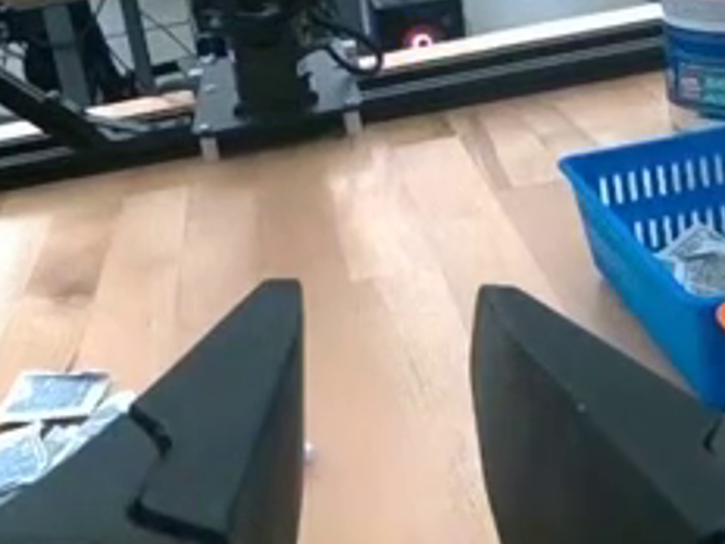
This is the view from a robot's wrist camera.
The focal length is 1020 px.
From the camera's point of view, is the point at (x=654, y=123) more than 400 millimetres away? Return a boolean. True
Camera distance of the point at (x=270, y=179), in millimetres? I'd say 684 millimetres.
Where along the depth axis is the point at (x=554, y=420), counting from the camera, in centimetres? 8.3 centimetres or so.
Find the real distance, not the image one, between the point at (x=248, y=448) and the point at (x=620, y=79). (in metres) It comes to 0.737 metres.
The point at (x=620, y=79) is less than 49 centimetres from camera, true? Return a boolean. False
